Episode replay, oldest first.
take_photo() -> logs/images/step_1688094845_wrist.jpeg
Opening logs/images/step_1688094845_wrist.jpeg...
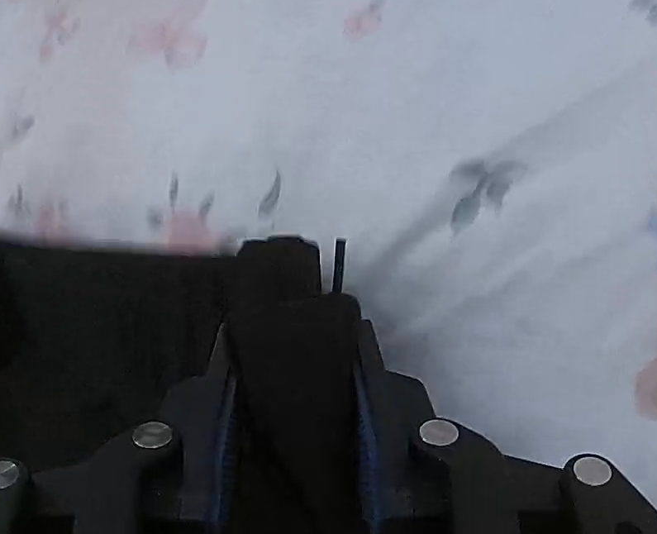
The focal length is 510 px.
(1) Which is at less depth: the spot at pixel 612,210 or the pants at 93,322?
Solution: spot at pixel 612,210
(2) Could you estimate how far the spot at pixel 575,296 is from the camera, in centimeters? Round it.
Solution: 11
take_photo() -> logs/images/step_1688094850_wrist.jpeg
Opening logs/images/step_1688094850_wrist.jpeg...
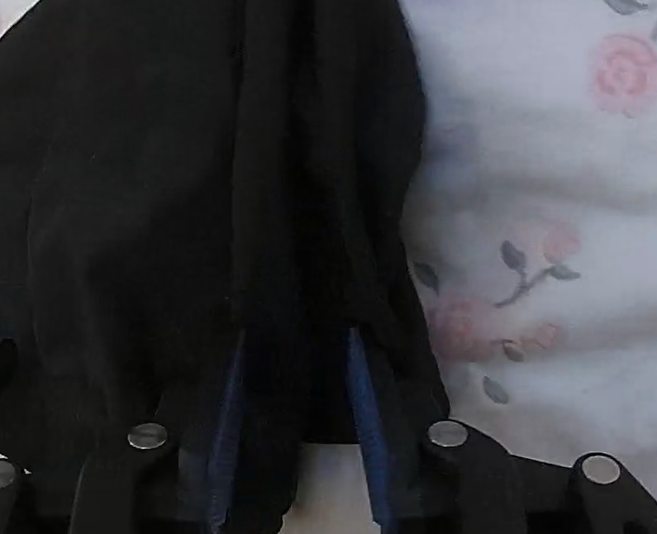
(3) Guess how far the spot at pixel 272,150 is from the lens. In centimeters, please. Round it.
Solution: 11
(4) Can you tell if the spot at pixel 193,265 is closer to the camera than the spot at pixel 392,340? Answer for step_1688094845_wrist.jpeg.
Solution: no
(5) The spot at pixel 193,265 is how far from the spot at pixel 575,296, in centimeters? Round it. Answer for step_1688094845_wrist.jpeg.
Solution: 10
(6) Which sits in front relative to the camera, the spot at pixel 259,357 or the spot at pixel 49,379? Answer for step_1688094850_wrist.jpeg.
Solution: spot at pixel 259,357
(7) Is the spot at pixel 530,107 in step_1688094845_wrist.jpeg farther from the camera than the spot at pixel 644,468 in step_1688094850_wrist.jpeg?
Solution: yes
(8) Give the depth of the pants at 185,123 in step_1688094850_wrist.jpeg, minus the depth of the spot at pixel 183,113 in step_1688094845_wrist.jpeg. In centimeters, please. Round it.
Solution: -4
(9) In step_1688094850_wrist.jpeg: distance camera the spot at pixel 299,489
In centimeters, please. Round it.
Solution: 14
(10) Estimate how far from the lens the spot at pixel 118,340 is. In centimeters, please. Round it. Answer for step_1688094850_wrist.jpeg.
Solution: 15
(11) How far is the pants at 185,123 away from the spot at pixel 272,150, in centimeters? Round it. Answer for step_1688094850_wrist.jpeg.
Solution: 3
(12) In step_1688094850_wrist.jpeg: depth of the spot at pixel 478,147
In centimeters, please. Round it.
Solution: 11
